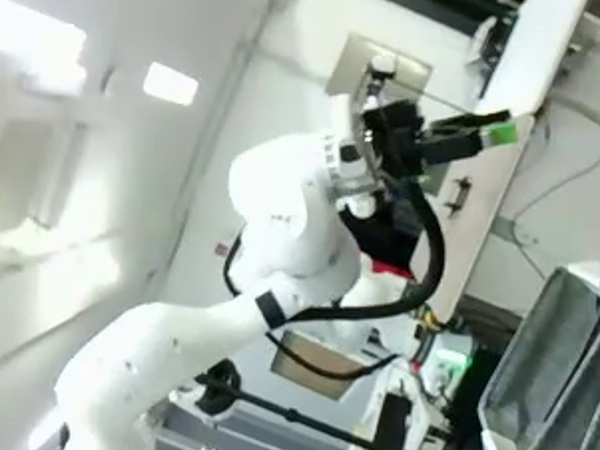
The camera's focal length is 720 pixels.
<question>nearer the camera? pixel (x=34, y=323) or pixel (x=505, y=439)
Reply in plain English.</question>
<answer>That would be pixel (x=505, y=439).</answer>
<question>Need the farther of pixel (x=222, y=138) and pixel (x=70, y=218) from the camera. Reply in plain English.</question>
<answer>Pixel (x=222, y=138) lies farther out.</answer>
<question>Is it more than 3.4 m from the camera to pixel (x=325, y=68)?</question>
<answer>Yep</answer>
